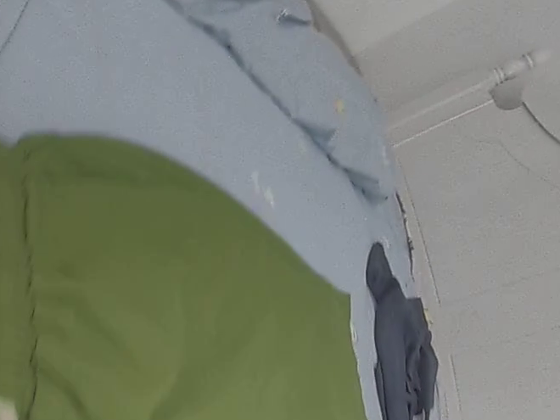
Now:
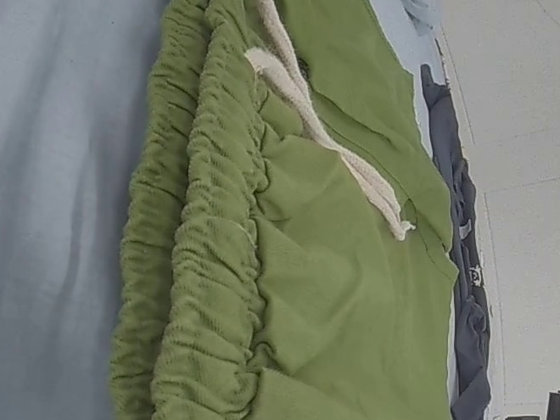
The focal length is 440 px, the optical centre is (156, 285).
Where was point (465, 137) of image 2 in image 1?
[429, 297]
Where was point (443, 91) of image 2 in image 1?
[392, 280]
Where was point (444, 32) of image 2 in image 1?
[406, 187]
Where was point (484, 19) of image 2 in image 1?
[448, 166]
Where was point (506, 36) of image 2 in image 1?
[469, 183]
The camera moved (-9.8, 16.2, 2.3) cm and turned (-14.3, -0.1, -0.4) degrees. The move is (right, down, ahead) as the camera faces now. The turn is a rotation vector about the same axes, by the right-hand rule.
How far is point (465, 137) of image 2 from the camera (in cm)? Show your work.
In image 1: (429, 297)
Lens distortion: too large to triangulate
Depth by eye ≈ 96.1 cm
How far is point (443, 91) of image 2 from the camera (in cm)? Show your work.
In image 1: (392, 280)
Lens distortion: too large to triangulate
Depth by eye ≈ 63.3 cm
